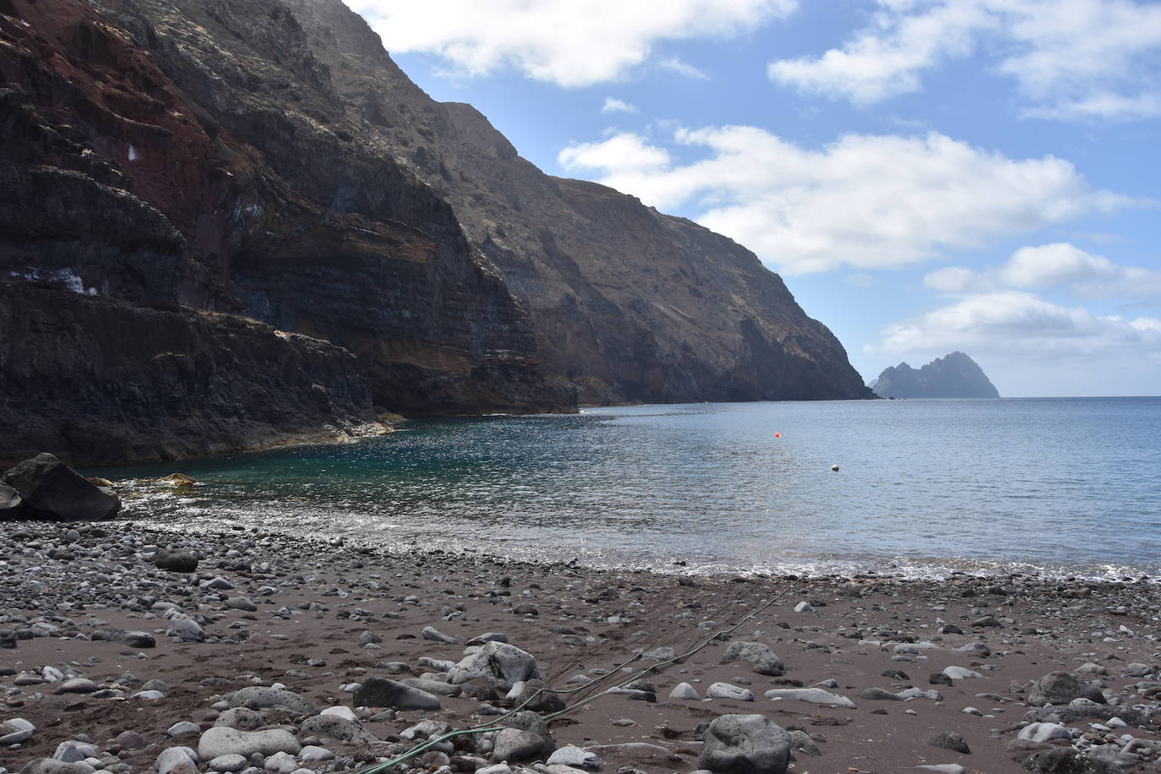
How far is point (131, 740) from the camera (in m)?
5.78
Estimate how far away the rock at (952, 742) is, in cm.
666.4
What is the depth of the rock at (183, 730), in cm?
603.1
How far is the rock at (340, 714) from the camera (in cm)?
647.3
